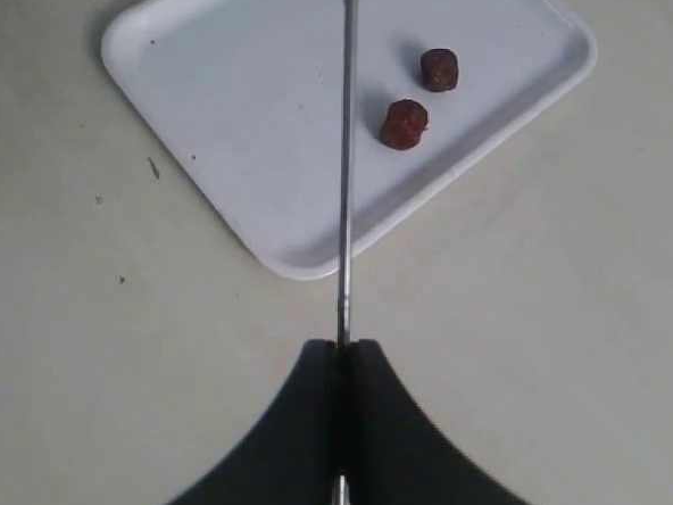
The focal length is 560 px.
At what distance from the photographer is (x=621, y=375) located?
11.73 inches

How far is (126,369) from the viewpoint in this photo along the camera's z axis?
272mm

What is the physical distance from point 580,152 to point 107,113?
277 mm

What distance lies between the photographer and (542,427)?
0.936 feet

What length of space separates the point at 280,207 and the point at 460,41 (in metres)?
0.165

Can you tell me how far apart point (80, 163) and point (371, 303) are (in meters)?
0.172

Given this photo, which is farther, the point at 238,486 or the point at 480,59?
the point at 480,59

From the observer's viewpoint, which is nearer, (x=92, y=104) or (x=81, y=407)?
(x=81, y=407)

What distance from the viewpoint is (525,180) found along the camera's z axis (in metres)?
0.328

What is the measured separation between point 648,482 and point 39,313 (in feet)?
1.012

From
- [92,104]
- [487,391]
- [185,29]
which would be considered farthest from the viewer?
[185,29]

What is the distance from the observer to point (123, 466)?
0.259 metres

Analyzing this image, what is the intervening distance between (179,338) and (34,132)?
139mm

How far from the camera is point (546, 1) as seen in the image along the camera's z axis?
0.372 metres

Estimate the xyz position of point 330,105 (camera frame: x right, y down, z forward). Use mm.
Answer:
(-4, -87, 328)

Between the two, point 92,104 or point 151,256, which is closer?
point 151,256

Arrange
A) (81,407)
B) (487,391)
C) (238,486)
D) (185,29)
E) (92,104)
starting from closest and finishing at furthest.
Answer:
(238,486), (81,407), (487,391), (92,104), (185,29)

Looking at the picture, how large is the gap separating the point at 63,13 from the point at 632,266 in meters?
0.361

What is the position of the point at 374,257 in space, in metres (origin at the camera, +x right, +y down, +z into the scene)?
(0.021, 0.003, 0.303)

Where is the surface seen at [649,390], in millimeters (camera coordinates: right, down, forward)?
(163, 72, 297)

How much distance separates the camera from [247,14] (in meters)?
0.344

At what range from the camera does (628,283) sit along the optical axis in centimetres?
31.5

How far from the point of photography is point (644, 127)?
35.1 cm
